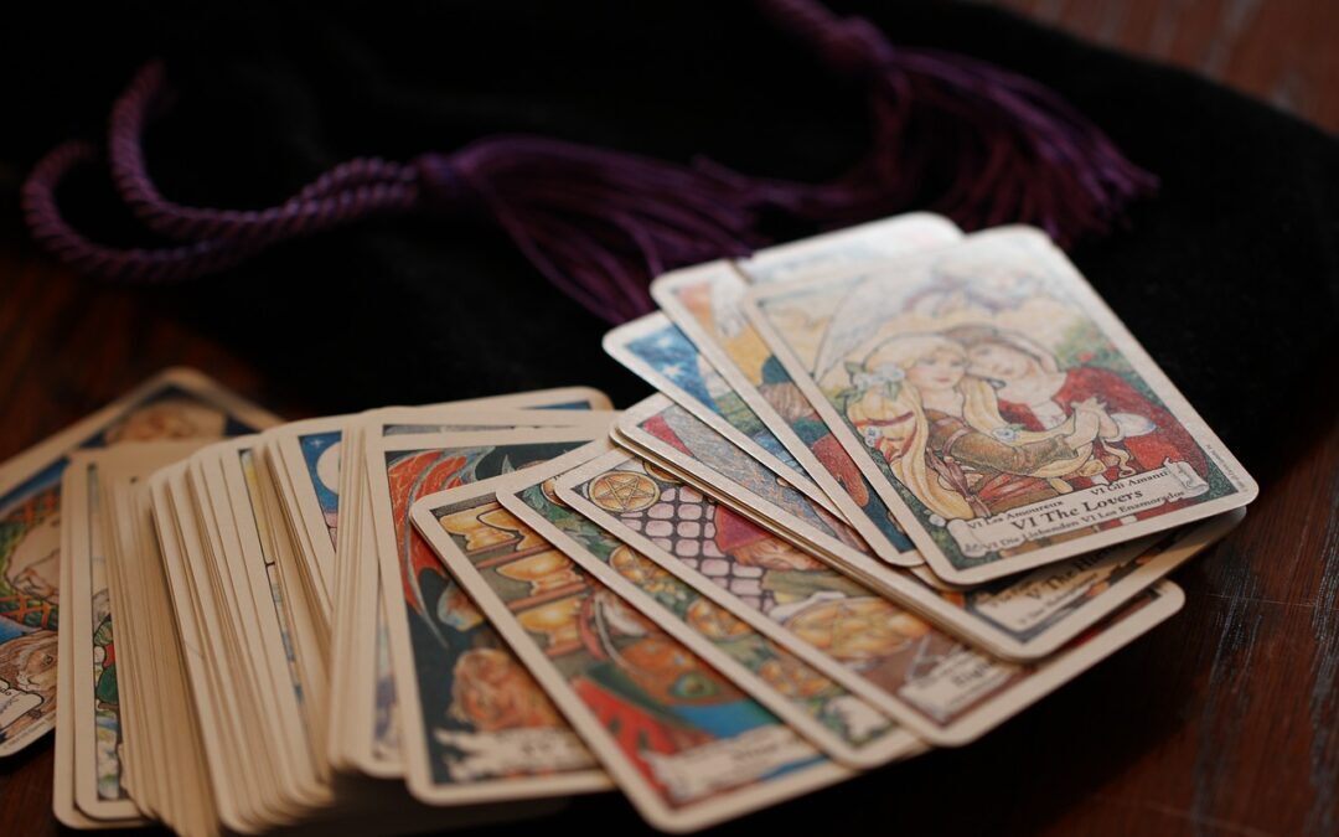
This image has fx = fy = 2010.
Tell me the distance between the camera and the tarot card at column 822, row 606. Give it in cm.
36.5 cm
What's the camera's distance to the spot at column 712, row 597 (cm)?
36.6 cm
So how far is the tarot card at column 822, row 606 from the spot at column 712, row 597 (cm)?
2.0 cm
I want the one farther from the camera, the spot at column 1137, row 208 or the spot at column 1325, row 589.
The spot at column 1137, row 208
